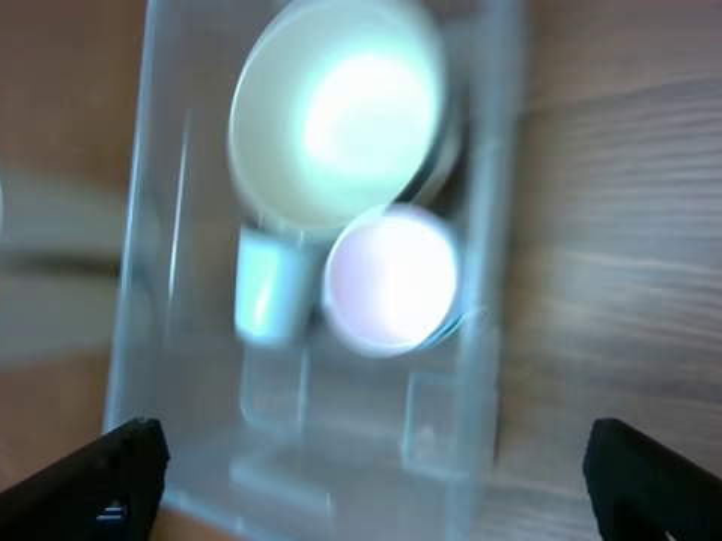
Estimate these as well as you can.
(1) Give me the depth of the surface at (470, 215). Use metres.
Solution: The camera is 0.377 metres from the surface at (470, 215).
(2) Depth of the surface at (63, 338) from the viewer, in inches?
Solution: Estimated at 18.3 inches.
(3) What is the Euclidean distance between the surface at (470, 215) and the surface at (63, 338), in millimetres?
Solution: Roughly 391 millimetres.
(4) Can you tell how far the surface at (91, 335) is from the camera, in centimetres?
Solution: About 49.0 centimetres.
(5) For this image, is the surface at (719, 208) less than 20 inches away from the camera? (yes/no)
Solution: yes
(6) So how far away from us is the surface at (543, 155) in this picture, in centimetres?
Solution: It's roughly 35.6 centimetres from the lens.
